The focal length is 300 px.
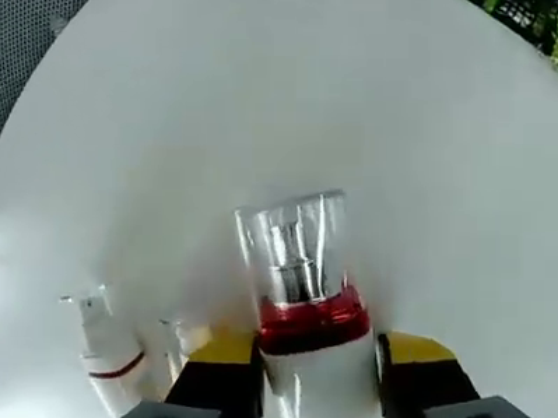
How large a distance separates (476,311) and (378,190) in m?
0.078

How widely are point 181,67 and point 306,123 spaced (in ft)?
0.231

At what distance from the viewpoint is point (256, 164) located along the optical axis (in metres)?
0.126

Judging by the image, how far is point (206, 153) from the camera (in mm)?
129

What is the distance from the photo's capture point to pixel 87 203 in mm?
138

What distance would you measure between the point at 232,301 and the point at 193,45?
4.93 inches

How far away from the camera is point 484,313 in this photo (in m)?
0.113

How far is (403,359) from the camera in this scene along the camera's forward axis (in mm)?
83

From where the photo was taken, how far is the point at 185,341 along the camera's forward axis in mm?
129

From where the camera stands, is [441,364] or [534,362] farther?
[534,362]

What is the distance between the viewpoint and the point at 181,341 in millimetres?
130

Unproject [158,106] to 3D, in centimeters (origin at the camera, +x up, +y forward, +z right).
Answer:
(4.9, 13.2, -6.1)

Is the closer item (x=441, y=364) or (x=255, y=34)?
(x=441, y=364)

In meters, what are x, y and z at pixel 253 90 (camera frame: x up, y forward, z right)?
(0.053, 0.125, -0.012)

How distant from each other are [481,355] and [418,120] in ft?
0.410

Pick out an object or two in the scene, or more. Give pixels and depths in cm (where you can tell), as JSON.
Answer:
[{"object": "white table", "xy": [459, 185], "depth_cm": 11.4}, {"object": "grey mesh chair", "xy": [25, 4]}, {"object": "red-ringed bottle", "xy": [106, 359], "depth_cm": 11.4}, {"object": "white bottle", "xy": [308, 414]}, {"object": "green packet", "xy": [537, 0]}]

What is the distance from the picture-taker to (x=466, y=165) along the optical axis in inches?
4.47
